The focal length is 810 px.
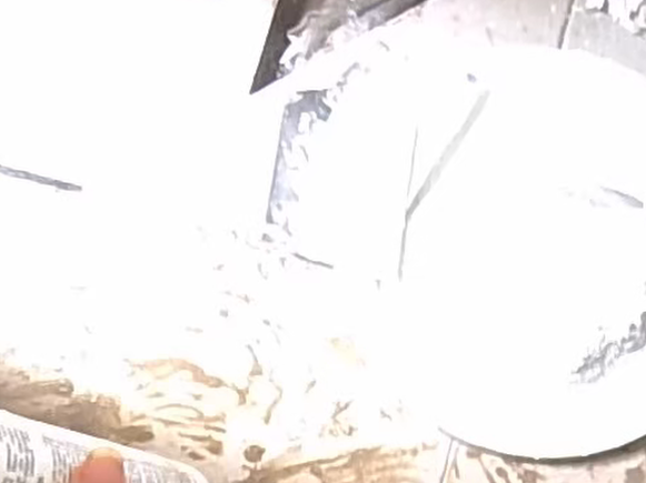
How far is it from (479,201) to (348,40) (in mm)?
173

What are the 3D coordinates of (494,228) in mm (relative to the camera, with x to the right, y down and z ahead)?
(124, -10, 588)

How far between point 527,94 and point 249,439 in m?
0.33

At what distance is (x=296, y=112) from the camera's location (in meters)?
0.64

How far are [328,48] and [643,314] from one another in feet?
1.06

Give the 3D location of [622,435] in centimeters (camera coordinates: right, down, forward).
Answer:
(21.4, 13.8, 54.9)

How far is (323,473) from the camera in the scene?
1.907ft

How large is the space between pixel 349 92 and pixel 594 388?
283 mm

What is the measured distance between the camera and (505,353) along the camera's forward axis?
57.2 cm

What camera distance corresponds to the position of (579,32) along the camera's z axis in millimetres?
652

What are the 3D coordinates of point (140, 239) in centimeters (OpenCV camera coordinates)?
(-13.6, 0.2, 66.5)

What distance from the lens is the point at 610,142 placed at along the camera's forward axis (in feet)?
1.93

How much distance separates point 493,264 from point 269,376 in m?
0.18

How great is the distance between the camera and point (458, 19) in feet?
2.19

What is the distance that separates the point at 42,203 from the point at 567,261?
0.42 metres

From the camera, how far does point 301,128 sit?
0.63 m

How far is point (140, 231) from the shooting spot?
2.196 feet

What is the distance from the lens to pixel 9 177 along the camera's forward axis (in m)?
0.74
